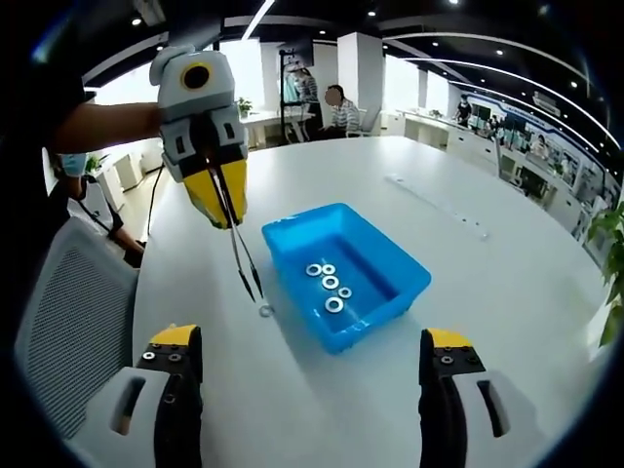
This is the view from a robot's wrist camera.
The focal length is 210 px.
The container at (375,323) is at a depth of 5.8 in.
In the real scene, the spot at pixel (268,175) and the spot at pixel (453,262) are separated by 18.5 in, point to point.
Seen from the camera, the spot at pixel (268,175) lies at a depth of 20.5 in.
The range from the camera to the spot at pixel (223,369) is 6.1 in.
